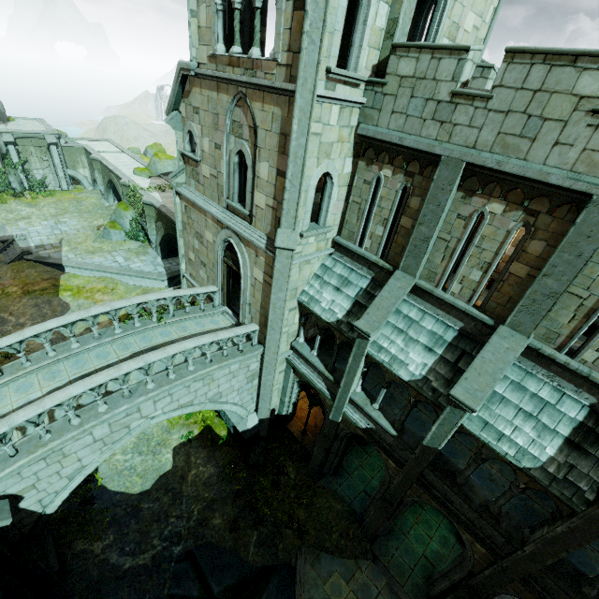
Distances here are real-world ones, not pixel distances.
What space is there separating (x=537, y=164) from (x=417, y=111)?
314cm

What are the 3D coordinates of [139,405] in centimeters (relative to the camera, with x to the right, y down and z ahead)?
(-499, 332, 936)

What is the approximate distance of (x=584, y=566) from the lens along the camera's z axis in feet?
28.2

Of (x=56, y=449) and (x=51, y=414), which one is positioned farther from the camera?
(x=51, y=414)

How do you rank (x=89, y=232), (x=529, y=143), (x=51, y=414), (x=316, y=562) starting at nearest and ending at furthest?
(x=529, y=143)
(x=51, y=414)
(x=316, y=562)
(x=89, y=232)

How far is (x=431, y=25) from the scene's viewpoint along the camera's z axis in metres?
9.42

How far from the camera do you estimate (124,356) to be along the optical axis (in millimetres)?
10664

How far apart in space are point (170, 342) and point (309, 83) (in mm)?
9691

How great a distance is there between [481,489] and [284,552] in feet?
27.4

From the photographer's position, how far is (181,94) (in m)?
11.5

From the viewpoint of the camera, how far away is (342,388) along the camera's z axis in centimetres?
1127

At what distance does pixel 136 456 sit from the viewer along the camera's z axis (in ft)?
46.7

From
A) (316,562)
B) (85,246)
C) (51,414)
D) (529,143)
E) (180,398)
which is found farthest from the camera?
(85,246)

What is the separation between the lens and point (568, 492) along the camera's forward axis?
22.1ft

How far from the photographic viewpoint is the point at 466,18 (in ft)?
33.0

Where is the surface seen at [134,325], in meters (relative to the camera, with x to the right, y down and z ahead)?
(-6.36, 0.99, 11.54)

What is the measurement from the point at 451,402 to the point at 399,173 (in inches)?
261

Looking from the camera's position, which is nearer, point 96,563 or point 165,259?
point 96,563

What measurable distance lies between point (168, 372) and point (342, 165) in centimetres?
880

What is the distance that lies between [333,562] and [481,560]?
5755mm

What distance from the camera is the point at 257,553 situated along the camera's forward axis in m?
12.2

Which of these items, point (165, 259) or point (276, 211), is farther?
point (165, 259)

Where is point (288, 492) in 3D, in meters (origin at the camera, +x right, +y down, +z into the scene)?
(-0.49, 8.82, 13.67)
